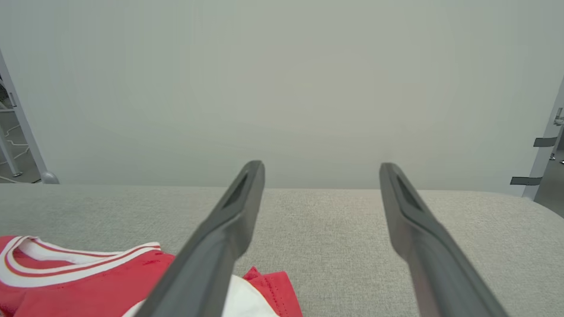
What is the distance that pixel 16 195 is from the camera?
475 millimetres

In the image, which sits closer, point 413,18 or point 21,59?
point 413,18

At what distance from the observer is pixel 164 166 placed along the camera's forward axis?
0.728m

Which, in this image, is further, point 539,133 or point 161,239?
point 539,133

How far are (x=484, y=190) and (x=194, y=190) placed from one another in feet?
1.955

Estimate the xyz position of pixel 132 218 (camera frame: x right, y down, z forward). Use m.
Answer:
(-0.190, 0.077, 0.396)

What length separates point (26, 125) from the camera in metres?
0.755

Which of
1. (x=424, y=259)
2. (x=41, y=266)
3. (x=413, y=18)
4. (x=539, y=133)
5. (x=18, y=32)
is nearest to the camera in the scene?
(x=424, y=259)

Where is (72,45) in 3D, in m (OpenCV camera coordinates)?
(-0.440, -0.237, 0.632)

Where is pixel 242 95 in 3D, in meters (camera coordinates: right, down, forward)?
(-0.081, -0.131, 0.607)

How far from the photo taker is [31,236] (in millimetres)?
370

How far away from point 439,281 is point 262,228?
1.032ft

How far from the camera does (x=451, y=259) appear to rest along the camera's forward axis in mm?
65

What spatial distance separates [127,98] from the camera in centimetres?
66.5

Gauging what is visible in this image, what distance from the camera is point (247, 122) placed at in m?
0.633

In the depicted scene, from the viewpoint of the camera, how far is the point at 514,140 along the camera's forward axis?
0.543 meters

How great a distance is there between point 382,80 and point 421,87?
77mm

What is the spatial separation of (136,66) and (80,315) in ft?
1.738

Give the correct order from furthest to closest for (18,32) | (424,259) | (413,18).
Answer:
(18,32) > (413,18) > (424,259)

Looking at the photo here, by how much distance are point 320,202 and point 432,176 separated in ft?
1.083

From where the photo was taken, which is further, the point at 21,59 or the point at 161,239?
the point at 21,59

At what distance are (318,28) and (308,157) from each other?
0.268 meters

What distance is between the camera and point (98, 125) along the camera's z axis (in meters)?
0.713
